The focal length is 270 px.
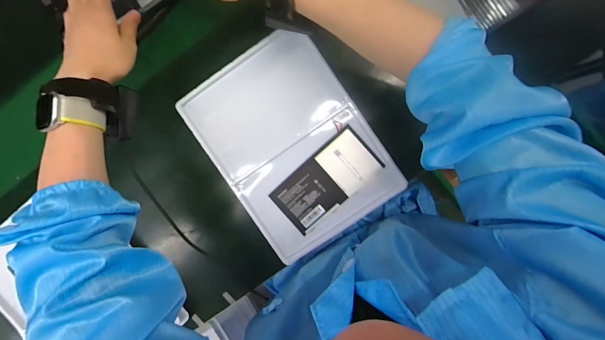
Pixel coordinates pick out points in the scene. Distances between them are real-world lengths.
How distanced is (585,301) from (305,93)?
37.6cm

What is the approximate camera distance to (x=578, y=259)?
0.18 metres

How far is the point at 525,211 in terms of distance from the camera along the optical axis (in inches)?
8.06

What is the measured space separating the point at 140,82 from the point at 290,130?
266mm

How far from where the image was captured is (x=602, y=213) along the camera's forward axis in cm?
19.8

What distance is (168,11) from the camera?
435 millimetres

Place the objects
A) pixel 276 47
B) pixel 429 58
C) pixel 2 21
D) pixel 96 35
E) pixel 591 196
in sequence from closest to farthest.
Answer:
1. pixel 591 196
2. pixel 429 58
3. pixel 96 35
4. pixel 276 47
5. pixel 2 21

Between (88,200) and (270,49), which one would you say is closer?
(88,200)

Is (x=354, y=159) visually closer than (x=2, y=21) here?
Yes

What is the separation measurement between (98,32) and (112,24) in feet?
0.07

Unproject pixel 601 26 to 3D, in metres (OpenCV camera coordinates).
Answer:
(0.396, -0.191, 0.356)

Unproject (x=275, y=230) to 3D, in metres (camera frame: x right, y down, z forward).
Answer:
(-0.044, 0.101, 0.444)

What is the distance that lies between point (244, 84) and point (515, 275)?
0.41 m

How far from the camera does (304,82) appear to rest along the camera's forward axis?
0.43 m

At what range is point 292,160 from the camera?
0.44 meters

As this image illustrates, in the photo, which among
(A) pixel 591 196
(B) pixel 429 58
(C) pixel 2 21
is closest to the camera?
(A) pixel 591 196

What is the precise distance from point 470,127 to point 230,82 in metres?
0.35

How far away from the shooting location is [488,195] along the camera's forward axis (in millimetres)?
228

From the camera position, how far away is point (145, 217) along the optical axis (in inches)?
19.06

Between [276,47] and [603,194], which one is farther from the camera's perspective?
[276,47]

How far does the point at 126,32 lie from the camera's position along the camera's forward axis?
0.35 metres

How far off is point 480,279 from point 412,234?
11.5 cm

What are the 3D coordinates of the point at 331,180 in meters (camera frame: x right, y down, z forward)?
(0.048, 0.017, 0.437)
